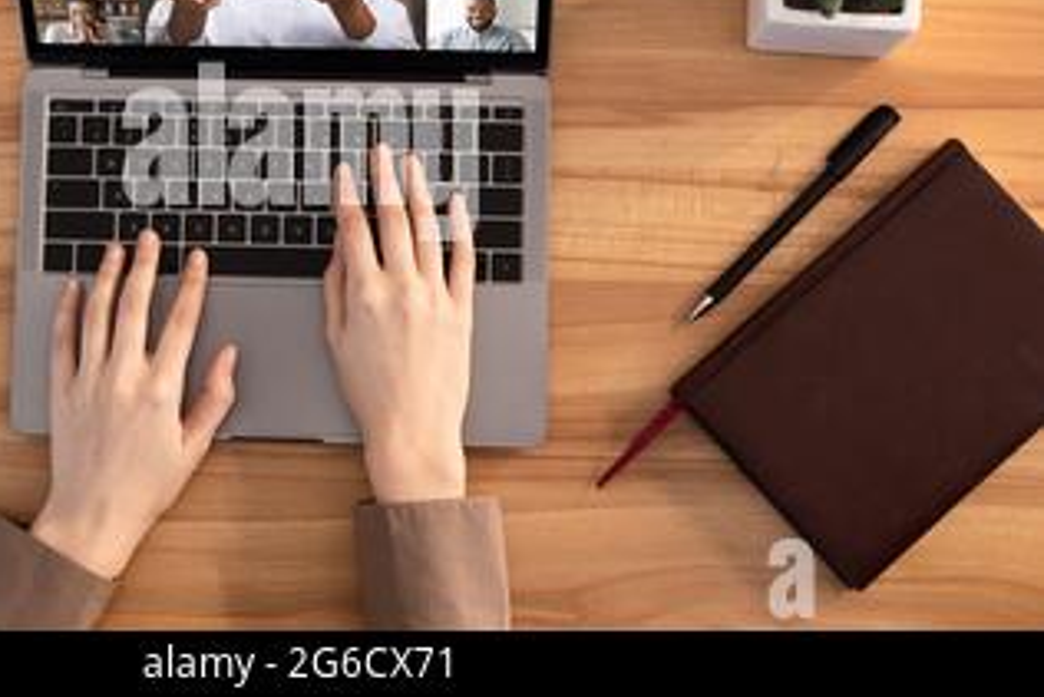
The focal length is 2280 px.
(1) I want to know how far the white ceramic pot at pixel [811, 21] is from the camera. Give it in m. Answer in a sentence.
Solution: The white ceramic pot at pixel [811, 21] has a depth from the camera of 1.23 m.
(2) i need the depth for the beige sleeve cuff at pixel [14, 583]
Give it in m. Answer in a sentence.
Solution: Relative to the camera, the beige sleeve cuff at pixel [14, 583] sits at a depth of 1.23 m.
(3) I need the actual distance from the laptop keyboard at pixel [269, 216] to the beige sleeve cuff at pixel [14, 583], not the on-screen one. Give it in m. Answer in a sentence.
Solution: The estimated distance from the beige sleeve cuff at pixel [14, 583] to the laptop keyboard at pixel [269, 216] is 0.24 m.
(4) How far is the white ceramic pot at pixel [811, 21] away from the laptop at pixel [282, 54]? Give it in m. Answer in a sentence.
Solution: As the crow flies, the white ceramic pot at pixel [811, 21] to the laptop at pixel [282, 54] is 0.29 m.
